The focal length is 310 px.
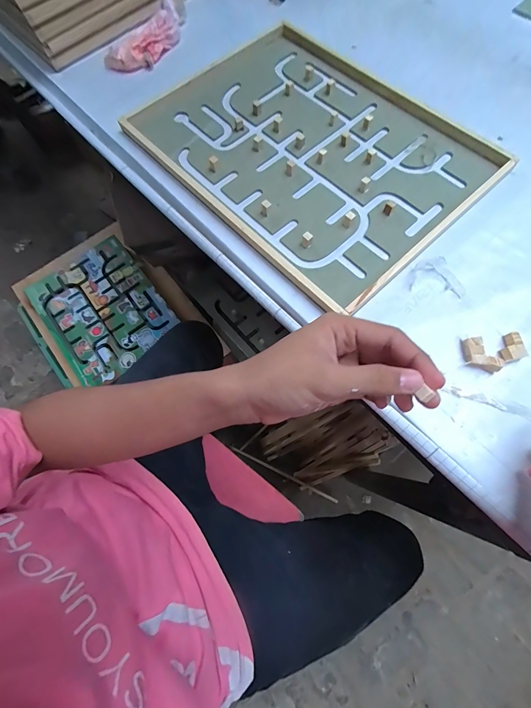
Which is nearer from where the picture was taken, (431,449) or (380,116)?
(431,449)

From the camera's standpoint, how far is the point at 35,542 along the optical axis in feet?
0.793

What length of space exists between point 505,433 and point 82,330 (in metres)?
0.971

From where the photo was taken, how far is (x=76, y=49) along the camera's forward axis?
1.610 ft

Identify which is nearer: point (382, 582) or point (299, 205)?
point (299, 205)

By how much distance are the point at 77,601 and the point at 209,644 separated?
0.201 m

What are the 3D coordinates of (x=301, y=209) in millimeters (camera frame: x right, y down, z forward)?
(43, -172, 373)

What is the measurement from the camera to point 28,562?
222mm

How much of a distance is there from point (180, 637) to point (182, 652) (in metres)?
0.012

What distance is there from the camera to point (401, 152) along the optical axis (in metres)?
0.398

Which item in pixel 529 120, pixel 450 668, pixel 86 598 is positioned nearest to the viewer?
pixel 86 598

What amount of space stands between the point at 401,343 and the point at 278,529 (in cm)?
39.5

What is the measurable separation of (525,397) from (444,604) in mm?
955

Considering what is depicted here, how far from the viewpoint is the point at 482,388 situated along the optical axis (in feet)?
0.934

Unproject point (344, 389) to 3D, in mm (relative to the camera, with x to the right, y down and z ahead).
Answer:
(48, 22, 188)

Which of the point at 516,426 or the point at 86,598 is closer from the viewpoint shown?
the point at 86,598

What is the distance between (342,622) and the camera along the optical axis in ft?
1.372

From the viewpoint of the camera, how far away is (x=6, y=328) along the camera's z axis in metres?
1.224

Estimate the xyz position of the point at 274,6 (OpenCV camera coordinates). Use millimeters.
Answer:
(16, -567, 519)

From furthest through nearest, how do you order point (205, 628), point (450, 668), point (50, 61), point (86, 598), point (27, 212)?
point (27, 212) > point (450, 668) > point (50, 61) > point (205, 628) > point (86, 598)

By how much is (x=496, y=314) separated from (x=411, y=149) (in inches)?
9.59

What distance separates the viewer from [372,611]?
1.464 feet

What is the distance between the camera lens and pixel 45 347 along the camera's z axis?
37.70 inches
